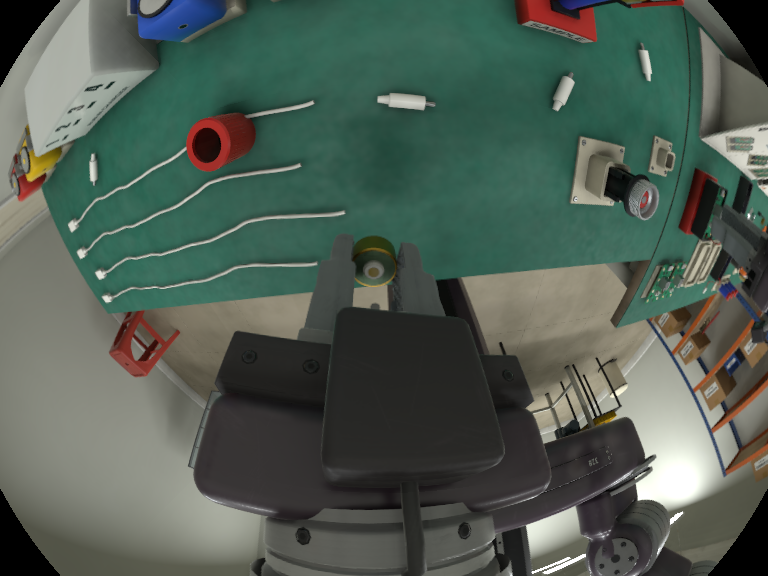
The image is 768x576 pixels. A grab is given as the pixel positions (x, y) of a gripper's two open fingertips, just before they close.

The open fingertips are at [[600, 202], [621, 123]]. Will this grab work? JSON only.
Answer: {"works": false, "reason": "misses"}

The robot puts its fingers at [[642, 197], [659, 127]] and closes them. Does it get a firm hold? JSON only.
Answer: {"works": false, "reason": "slips"}

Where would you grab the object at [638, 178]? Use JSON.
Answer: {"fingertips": [[615, 217], [637, 159]]}

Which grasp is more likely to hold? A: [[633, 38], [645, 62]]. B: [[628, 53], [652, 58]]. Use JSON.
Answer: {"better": "B", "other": "finger_hits_object"}

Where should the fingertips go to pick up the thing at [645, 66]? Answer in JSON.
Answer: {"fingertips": [[628, 59], [654, 65]]}

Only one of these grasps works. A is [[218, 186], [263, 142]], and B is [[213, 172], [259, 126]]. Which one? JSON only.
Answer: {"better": "B", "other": "slips"}

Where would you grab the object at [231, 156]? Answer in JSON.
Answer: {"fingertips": [[219, 181], [260, 104]]}

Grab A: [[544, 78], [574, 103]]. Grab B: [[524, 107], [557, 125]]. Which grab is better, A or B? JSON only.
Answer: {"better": "A", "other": "misses"}

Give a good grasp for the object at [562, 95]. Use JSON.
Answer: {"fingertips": [[547, 80], [571, 99]]}

